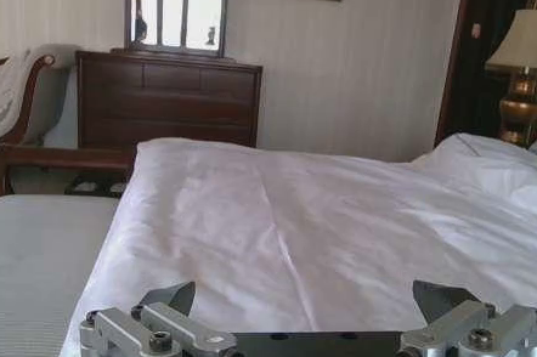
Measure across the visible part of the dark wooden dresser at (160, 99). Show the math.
Real span ~ 114.1 cm
Opposite edges: (79, 99), (259, 99)
Span in the image = 259 - 79 = 180 px
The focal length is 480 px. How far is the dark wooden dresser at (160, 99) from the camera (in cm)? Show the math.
Distance from the camera = focal length * real span / span in the image = 480 * 114.1 / 180 = 304.3 cm
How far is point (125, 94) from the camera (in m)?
3.044
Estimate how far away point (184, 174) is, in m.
1.349
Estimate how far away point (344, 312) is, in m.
0.707
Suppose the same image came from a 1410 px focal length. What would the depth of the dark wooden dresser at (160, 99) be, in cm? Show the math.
Distance from the camera = focal length * real span / span in the image = 1410 * 114.1 / 180 = 893.8 cm
